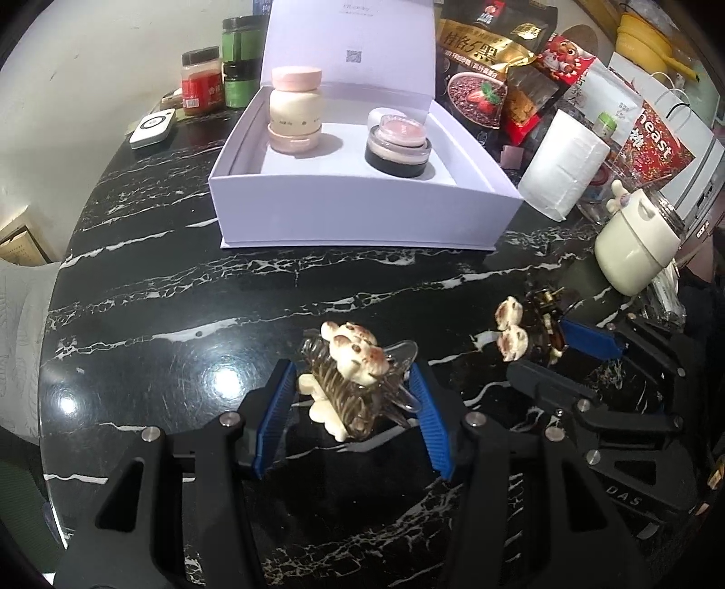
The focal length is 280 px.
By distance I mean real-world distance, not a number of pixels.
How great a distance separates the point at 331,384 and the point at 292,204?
119 mm

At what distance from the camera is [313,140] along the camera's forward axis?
0.837 feet

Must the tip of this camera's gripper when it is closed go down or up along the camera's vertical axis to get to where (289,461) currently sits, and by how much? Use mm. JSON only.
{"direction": "down", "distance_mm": 51}

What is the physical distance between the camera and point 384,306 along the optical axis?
0.177 m

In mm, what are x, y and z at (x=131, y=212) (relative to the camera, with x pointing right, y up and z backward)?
(-213, 75, -196)

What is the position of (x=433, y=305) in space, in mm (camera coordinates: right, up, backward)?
(54, -10, -183)

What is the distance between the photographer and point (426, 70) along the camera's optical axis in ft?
0.902

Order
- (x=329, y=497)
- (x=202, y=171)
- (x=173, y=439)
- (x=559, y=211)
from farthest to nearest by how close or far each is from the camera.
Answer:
1. (x=559, y=211)
2. (x=202, y=171)
3. (x=329, y=497)
4. (x=173, y=439)

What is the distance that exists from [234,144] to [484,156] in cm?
21.9

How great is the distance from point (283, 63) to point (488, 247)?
0.315 metres

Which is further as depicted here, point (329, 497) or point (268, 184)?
point (268, 184)

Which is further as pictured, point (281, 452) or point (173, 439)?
point (281, 452)

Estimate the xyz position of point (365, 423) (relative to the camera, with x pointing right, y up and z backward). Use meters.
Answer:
(0.004, -0.043, -0.082)

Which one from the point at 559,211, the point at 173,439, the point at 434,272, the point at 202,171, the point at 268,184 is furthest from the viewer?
the point at 559,211

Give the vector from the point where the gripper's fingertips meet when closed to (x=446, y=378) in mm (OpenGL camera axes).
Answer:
(56, -18, -24)

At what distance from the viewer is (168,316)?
0.150m

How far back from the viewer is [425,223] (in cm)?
19.0

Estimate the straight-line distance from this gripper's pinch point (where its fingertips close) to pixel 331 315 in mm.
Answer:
45

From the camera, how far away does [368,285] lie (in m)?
0.185

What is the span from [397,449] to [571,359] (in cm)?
16.4

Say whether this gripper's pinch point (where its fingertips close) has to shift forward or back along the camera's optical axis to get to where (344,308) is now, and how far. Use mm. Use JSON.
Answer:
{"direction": "forward", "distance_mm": 41}

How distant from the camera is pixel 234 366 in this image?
0.464ft

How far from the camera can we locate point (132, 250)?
173 millimetres

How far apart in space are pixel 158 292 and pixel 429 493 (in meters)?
0.209

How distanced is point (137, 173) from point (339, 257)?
0.878ft

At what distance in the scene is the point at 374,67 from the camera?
0.267 metres

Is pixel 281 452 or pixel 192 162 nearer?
pixel 281 452
